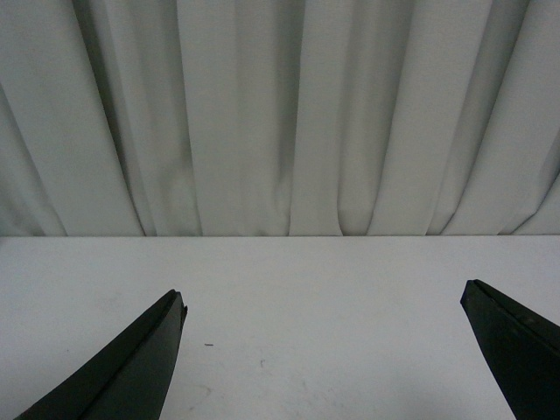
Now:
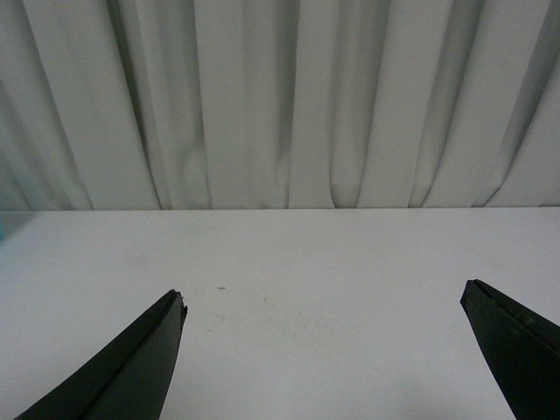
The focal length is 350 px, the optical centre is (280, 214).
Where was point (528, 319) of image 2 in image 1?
on the gripper
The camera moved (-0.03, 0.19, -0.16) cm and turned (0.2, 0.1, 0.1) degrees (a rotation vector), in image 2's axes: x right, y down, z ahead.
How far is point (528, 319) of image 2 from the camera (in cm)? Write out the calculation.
Match in image 1: it moves with the camera, so can't triangulate
Depth ≈ 7.9 cm
